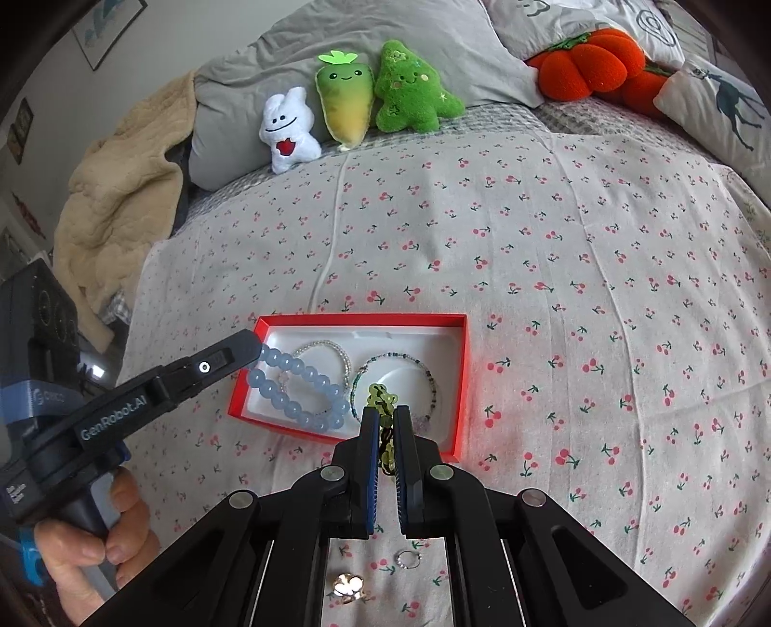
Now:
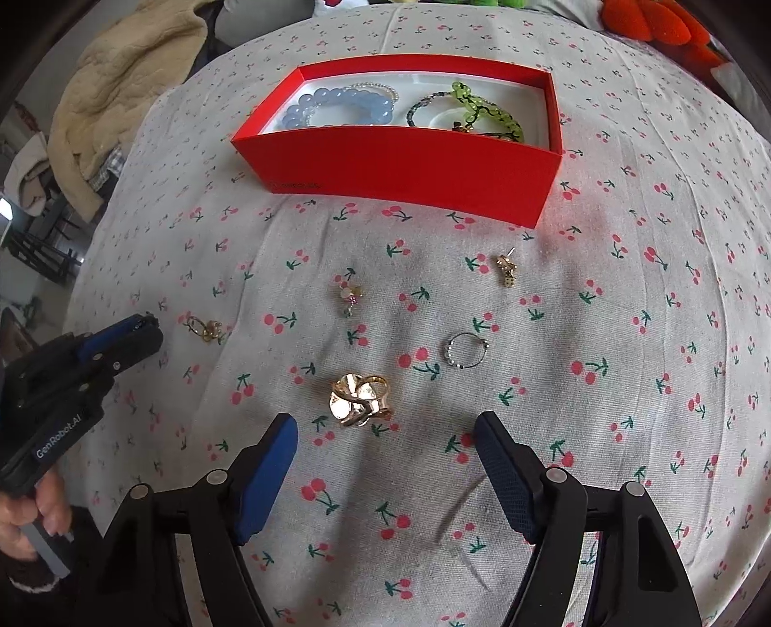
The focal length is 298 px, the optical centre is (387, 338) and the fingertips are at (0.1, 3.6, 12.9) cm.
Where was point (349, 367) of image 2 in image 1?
[343, 568]
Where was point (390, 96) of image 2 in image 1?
[341, 363]
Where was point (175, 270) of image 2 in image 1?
[212, 487]
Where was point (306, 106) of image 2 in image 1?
[278, 386]
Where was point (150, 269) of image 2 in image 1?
[189, 477]
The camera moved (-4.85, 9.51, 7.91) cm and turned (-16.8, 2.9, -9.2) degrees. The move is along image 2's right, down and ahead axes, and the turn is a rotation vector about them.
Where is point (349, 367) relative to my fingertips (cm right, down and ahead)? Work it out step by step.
Match in image 1: (343, 568)
Lens distortion: too large to triangulate
Depth ≈ 13.3 cm
Right of the camera = (x - centre x) · depth / focal length = (349 - 387) · 13.3 / 298 = -1.7 cm
Down from the camera = (y - centre y) · depth / focal length = (367 - 338) · 13.3 / 298 = 1.3 cm
Offset = (right, down, depth) - fingertips = (-1.7, 1.3, 13.3) - (0.1, 3.6, 12.9) = (-1.8, -2.3, 0.4) cm
If I closed now, would that point be between the fingertips? no
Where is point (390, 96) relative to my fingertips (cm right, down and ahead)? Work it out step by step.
Match in image 1: (341, 363)
Lens distortion: too large to triangulate
Depth ≈ 13.9 cm
Right of the camera ≈ 0.2 cm
Down from the camera ≈ -15.0 cm
Offset = (right, down, depth) - fingertips = (0.2, -15.0, 13.9) - (0.1, 3.6, 12.9) = (0.1, -18.6, 1.0) cm
If I closed now, would that point be between the fingertips? no
